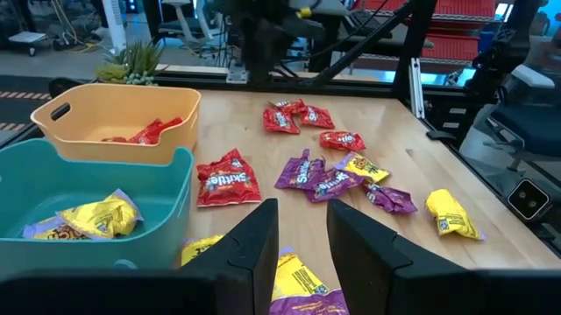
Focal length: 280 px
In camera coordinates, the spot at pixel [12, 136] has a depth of 43 cm.
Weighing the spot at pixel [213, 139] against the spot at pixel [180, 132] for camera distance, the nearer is the spot at pixel [180, 132].
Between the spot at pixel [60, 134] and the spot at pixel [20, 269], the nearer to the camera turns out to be the spot at pixel [20, 269].
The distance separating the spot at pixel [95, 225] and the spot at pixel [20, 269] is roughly 7 cm.
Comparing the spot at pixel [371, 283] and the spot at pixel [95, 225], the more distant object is the spot at pixel [95, 225].
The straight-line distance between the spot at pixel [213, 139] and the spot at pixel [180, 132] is 12 cm.
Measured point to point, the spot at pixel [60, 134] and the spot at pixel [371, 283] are 49 cm apart.
